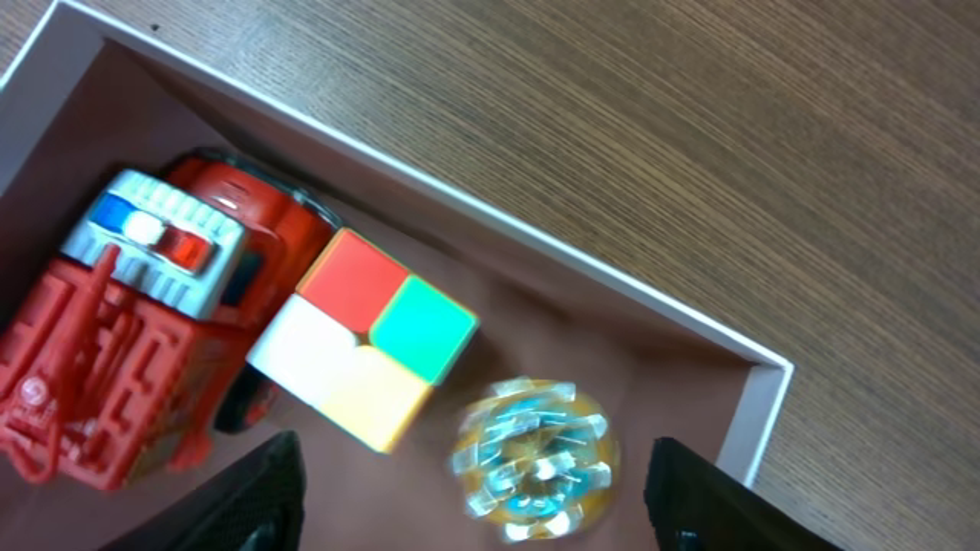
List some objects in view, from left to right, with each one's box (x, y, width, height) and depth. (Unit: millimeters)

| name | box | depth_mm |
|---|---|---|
| open cardboard box | [0, 2, 792, 547] | 125 |
| red toy truck | [0, 153, 340, 337] | 127 |
| colorful puzzle cube | [248, 230, 230, 223] | 148 |

